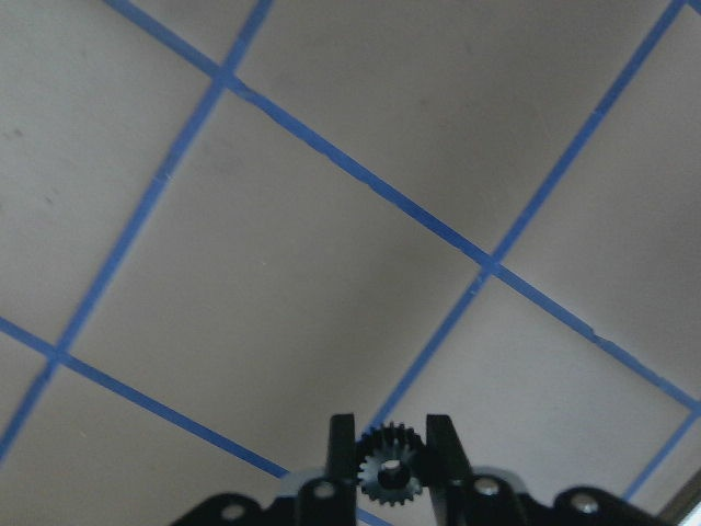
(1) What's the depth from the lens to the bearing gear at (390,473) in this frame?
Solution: Its depth is about 14.8 centimetres.
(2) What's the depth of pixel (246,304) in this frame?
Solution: Its depth is about 38.5 centimetres.
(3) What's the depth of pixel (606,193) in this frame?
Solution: Its depth is about 38.7 centimetres.
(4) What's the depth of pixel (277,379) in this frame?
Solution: Its depth is about 40.1 centimetres.
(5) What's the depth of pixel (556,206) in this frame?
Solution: Its depth is about 38.7 centimetres.
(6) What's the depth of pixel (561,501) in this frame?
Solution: Its depth is about 10.5 centimetres.
